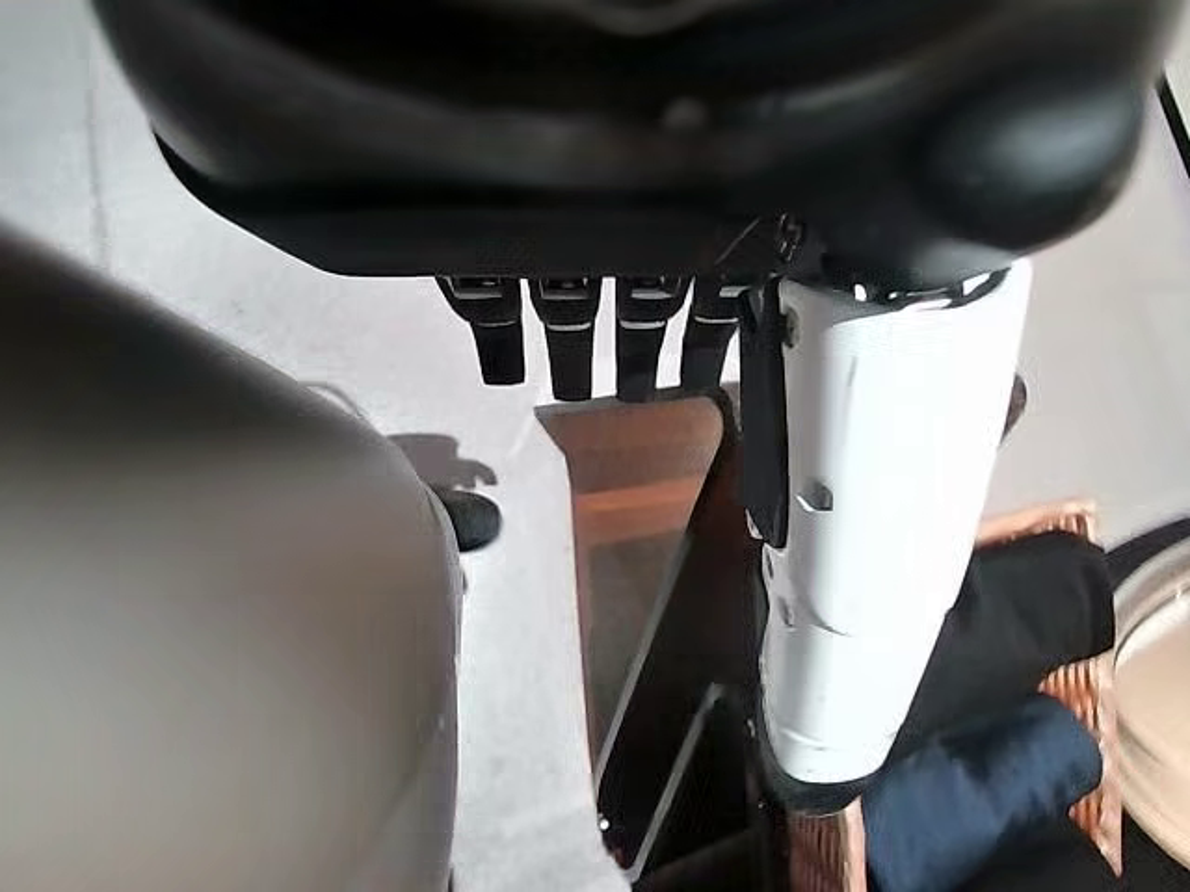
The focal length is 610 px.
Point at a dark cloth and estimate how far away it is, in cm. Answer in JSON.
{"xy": [990, 781], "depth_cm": 39.5}
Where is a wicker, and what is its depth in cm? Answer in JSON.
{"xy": [828, 859], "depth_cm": 34.2}
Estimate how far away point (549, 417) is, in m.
0.679
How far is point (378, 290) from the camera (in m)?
0.610
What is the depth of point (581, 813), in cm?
67.8
